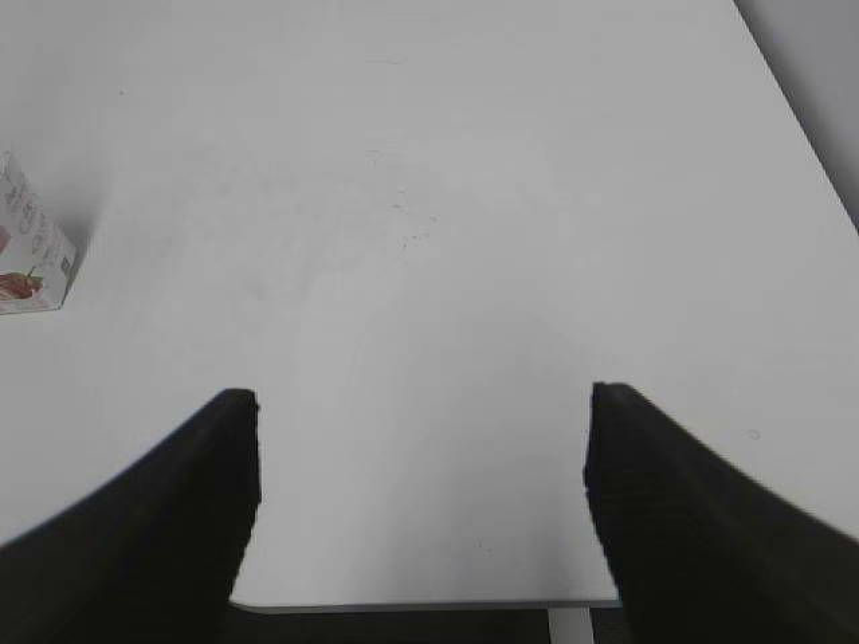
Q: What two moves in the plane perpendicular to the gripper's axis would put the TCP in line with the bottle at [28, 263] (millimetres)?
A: left 224, down 67
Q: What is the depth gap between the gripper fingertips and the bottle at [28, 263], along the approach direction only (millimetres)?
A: 264
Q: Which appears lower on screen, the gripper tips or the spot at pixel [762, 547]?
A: the spot at pixel [762, 547]
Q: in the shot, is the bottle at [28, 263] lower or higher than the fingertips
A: higher
